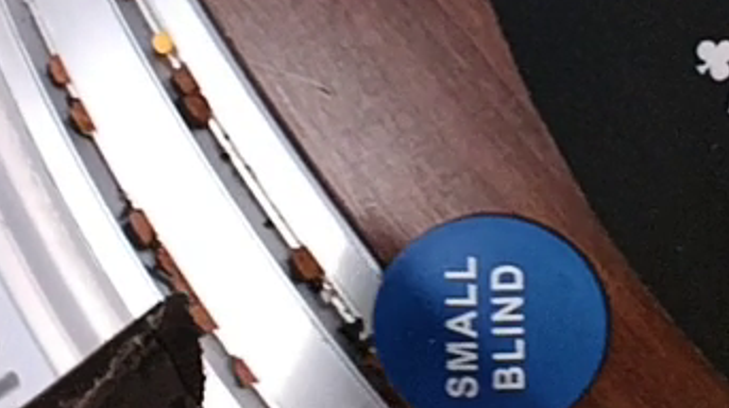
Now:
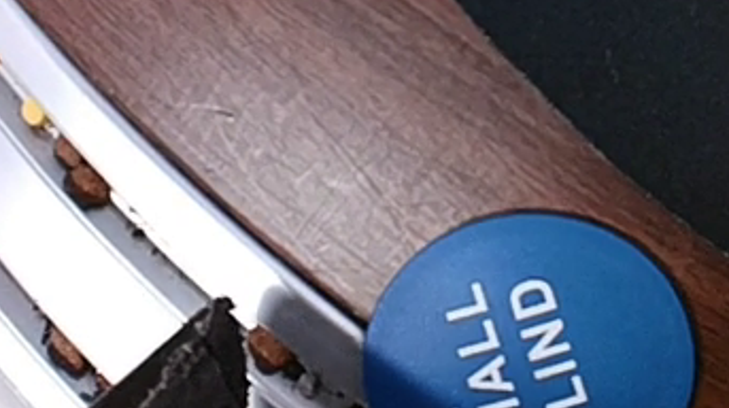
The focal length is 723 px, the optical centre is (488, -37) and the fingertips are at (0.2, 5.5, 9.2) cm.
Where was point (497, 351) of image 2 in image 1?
[473, 308]
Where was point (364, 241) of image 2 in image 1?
[401, 207]
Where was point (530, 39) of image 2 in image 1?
[557, 102]
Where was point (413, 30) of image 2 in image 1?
[477, 71]
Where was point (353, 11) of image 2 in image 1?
[438, 45]
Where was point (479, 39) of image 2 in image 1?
[522, 91]
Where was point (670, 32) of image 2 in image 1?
[653, 126]
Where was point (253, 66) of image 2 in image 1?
[355, 63]
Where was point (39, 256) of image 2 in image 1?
[139, 151]
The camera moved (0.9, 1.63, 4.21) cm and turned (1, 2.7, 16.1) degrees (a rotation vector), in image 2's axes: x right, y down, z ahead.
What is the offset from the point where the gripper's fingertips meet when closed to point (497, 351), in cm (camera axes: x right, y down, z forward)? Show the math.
Same point in image 1: (473, 308)
Lens distortion: too large to triangulate
Depth ≈ 9.4 cm
Right of the camera ≈ 0.1 cm
Down from the camera ≈ 5.6 cm
Offset = (right, down, depth) - fingertips = (0.1, 5.6, 9.4) - (0.2, 5.5, 9.2) = (-0.1, 0.1, 0.2) cm
Is that point where the fingertips would close? yes
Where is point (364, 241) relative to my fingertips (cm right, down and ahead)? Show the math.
Same point in image 1: (401, 207)
Lens distortion: noticeable, but triangulation still works here
Without the rotation = (401, 207) rotated by (-1, -2.7, -16.1) degrees = (440, 242)
Disparity in x = 440 - 364 = 76 px
Pixels from centre = 440 - 488 = -48 px
Depth = (focal length · move right - pixels from centre · move ahead) / disparity = (723 · 0.9 - (-48) · 4.21) / 76 = (650.7 - (-202.08)) / 76 = 852.78 / 76 = 11.2 cm
Right of the camera ≈ -2.0 cm
Down from the camera ≈ 4.6 cm
Offset = (right, down, depth) - fingertips = (-2.0, 4.6, 11.2) - (0.2, 5.5, 9.2) = (-2.2, -0.9, 2.0) cm
Is that point where the fingertips would close? no
